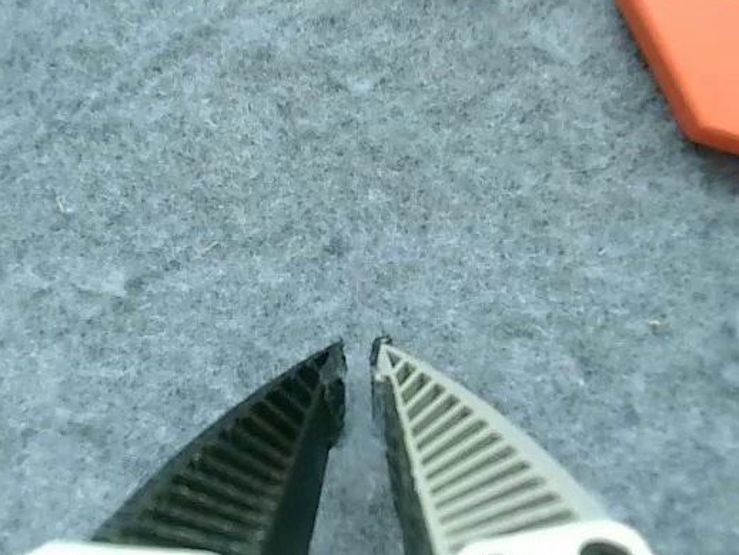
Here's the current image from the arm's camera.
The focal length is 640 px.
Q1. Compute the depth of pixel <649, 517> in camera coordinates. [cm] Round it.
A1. 12 cm

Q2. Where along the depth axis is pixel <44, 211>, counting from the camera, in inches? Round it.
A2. 6 in

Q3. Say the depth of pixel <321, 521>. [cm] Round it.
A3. 13 cm

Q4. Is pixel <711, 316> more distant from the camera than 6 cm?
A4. yes

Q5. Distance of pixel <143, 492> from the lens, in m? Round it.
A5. 0.09 m

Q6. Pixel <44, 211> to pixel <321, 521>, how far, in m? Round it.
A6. 0.09 m

